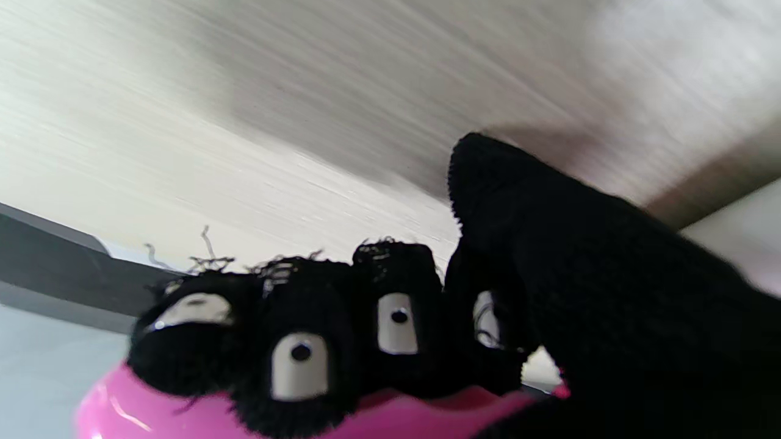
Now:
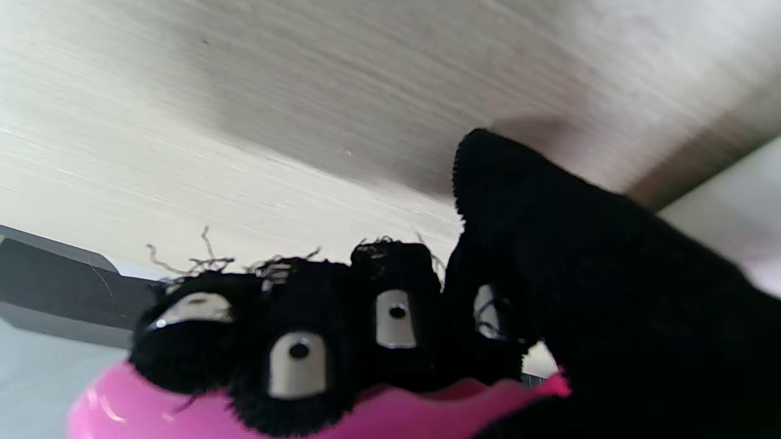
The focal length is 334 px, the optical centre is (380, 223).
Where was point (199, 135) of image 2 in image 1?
[237, 155]
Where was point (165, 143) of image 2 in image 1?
[201, 158]
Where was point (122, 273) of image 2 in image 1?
[113, 255]
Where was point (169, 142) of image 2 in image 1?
[204, 158]
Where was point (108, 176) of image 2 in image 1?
[133, 177]
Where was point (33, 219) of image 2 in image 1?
[38, 204]
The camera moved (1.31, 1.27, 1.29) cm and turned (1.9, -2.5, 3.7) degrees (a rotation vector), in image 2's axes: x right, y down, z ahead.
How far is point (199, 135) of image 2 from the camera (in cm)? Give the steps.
Match in image 1: (237, 155)
Lens distortion: small
Corrected for the turn = (237, 155) rotated by (-1.9, 2.5, -3.7) degrees = (251, 176)
Parallax in x = 251 - 199 = 52 px
Pixels from centre = 251 - 380 = -129 px
Depth = (focal length * move right - pixels from centre * move ahead) / parallax = (334 * 1.31 - (-129) * 1.29) / 52 = (437.54 - (-166.41)) / 52 = 603.95 / 52 = 11.6 cm
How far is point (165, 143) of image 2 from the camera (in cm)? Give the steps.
Match in image 1: (201, 158)
Lens distortion: small
Corrected for the turn = (201, 158) rotated by (-1.9, 2.5, -3.7) degrees = (217, 182)
Parallax in x = 217 - 165 = 52 px
Pixels from centre = 217 - 380 = -163 px
Depth = (focal length * move right - pixels from centre * move ahead) / parallax = (334 * 1.31 - (-163) * 1.29) / 52 = (437.54 - (-210.27)) / 52 = 647.81 / 52 = 12.5 cm
